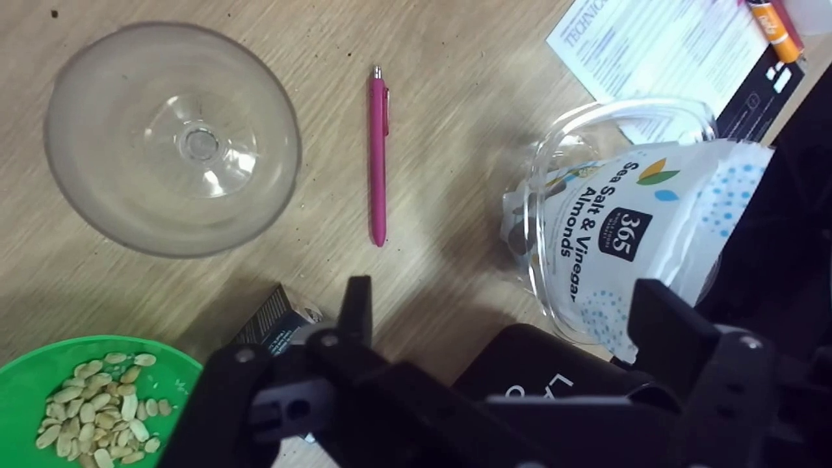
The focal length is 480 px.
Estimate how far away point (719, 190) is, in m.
0.317
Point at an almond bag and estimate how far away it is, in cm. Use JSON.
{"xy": [613, 230], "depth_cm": 34.8}
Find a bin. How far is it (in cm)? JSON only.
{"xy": [539, 364], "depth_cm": 39.4}
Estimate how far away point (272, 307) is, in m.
0.347
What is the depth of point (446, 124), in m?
0.412
